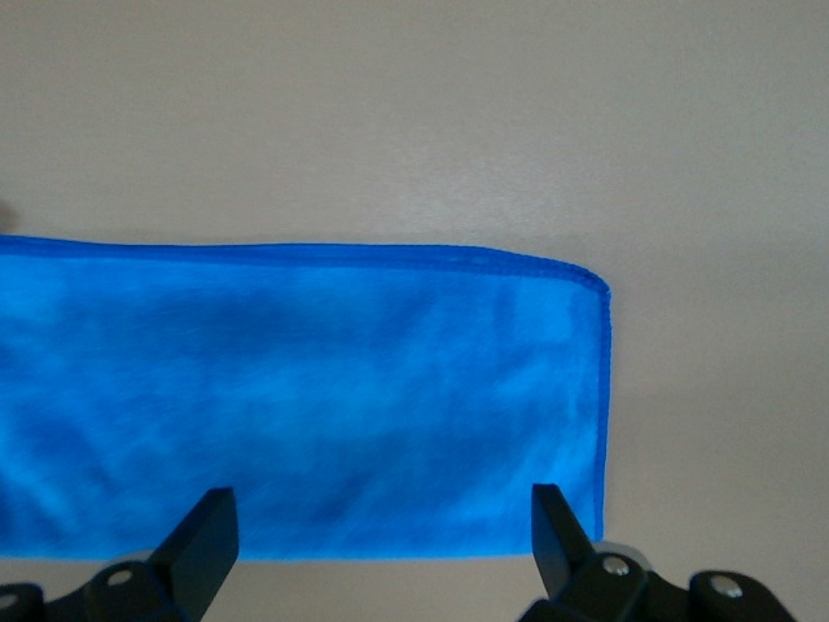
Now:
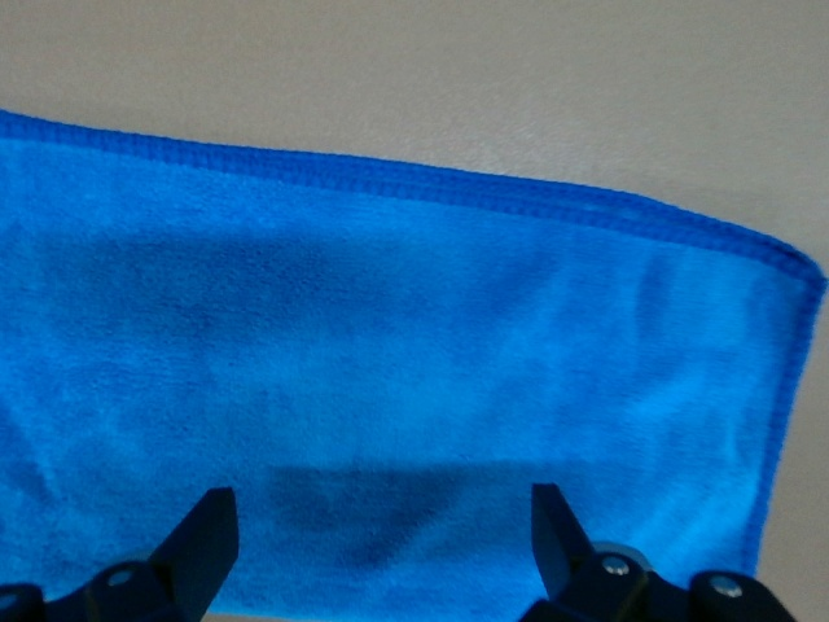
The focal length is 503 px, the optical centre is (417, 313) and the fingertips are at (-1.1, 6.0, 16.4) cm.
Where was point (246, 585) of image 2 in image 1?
[250, 539]
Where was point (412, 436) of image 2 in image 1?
[354, 424]
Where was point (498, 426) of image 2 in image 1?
[411, 411]
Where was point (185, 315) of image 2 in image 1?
[195, 358]
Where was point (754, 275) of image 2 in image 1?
[570, 290]
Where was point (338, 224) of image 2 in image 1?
[289, 288]
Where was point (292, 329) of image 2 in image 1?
[265, 360]
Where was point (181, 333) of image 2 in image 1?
[194, 370]
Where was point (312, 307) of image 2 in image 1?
[278, 344]
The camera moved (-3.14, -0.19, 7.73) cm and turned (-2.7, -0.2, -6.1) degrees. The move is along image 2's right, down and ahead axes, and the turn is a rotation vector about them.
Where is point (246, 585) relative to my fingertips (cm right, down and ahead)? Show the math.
Match in image 1: (250, 539)
Lens distortion: small
Without the rotation = (250, 539) rotated by (2.7, 0.2, 6.1) degrees = (234, 492)
Shift in y = 492 - 585 = -93 px
Pixels from centre = 492 - 313 = 179 px
Depth = (focal length * move down - pixels from centre * move ahead) / shift = (503 * (-0.19) - 179 * 7.73) / (-93) = (-95.57 - 1383.67) / (-93) = -1479.24 / (-93) = 15.9 cm
Right of the camera = (x - centre x) * depth / focal length = (246 - 417) * 15.9 / 503 = -5.4 cm
Down from the camera = (y - centre y) * depth / focal length = (585 - 313) * 15.9 / 503 = 8.6 cm
Offset = (right, down, depth) - fingertips = (-5.4, 8.6, 15.9) - (-1.1, 6.0, 16.4) = (-4.3, 2.6, -0.5) cm
If I closed now, would that point be between the fingertips? no
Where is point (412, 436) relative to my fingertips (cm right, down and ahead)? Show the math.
Match in image 1: (354, 424)
Lens distortion: small
Without the rotation = (354, 424) rotated by (2.7, 0.2, 6.1) degrees = (346, 392)
Shift in x = 346 - 412 = -66 px
Pixels from centre = 346 - 417 = -71 px
Depth = (focal length * move right - pixels from centre * move ahead) / shift = (503 * (-3.14) - (-71) * 7.73) / (-66) = (-1579.42 - (-548.83)) / (-66) = -1030.59 / (-66) = 15.6 cm
Right of the camera = (x - centre x) * depth / focal length = (412 - 417) * 15.6 / 503 = -0.2 cm
Down from the camera = (y - centre y) * depth / focal length = (436 - 313) * 15.6 / 503 = 3.8 cm
Offset = (right, down, depth) - fingertips = (-0.2, 3.8, 15.6) - (-1.1, 6.0, 16.4) = (0.9, -2.2, -0.8) cm
If I closed now, would that point be between the fingertips? no
